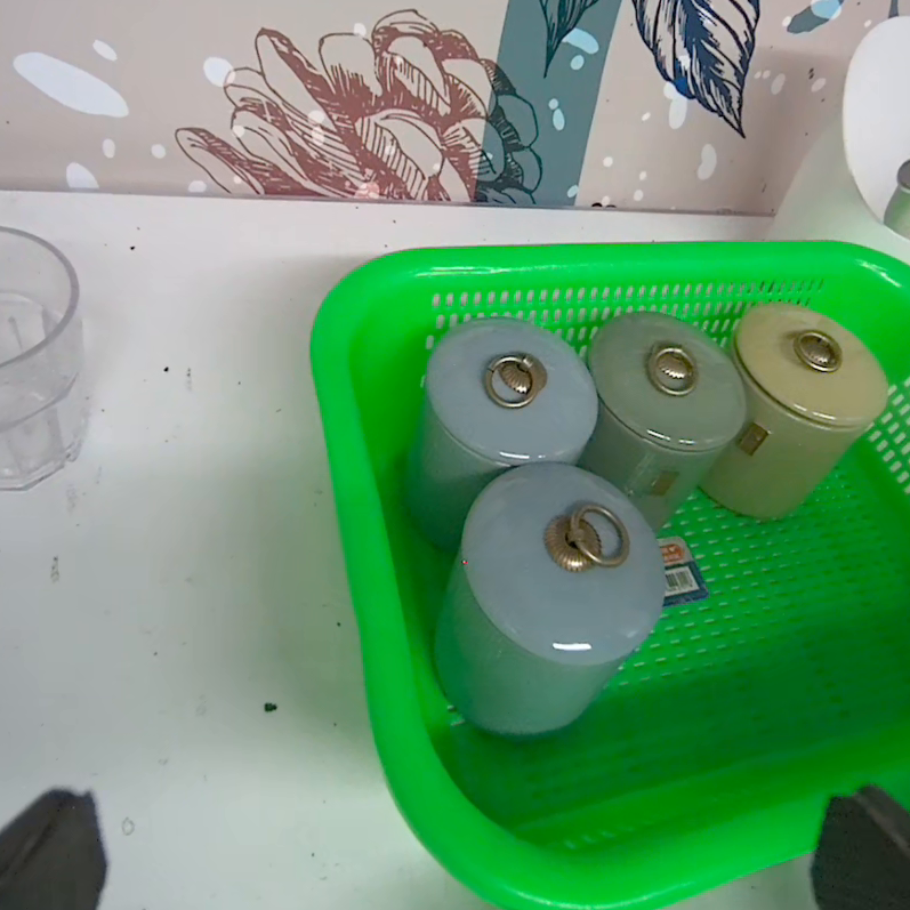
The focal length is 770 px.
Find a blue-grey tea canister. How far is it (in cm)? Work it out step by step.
Position in the image: (663, 376)
Opposite edges: (587, 356), (714, 460)
Size in pixels = √((714 - 587)² + (460 - 356)²) = 164 px
Actual size ≈ 7.1 cm
Depth = focal length × actual size / size in pixels = 770 × 7.1 / 164 = 33.3 cm
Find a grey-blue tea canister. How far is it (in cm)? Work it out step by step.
Position in the image: (557, 589)
Opposite edges: (514, 734), (590, 473)
Size in pixels = √((590 - 514)² + (734 - 473)²) = 272 px
Actual size ≈ 10.1 cm
Depth = focal length × actual size / size in pixels = 770 × 10.1 / 272 = 28.6 cm
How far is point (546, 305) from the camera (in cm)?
39.6
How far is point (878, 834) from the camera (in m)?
0.08
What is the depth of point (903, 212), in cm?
43.4
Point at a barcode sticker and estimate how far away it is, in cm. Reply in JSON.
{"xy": [686, 585], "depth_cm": 40.2}
